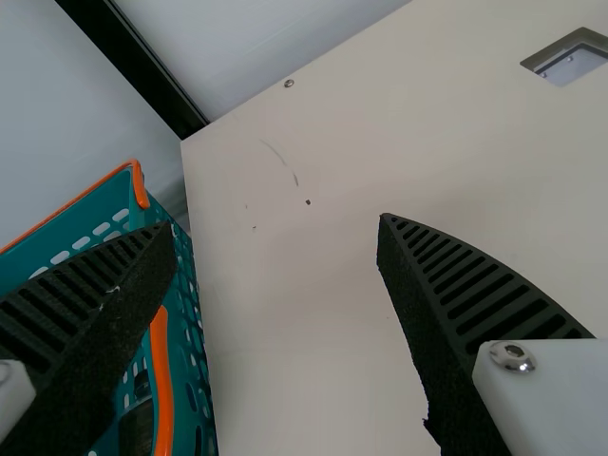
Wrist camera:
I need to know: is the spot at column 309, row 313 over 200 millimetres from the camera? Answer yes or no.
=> Yes
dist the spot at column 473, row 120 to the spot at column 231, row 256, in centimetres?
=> 25.5 centimetres
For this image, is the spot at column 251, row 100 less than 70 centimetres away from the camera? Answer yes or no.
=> Yes
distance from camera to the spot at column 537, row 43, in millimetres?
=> 345 millimetres
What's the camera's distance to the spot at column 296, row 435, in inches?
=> 9.7 inches
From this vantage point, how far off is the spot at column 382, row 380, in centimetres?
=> 24.3 centimetres
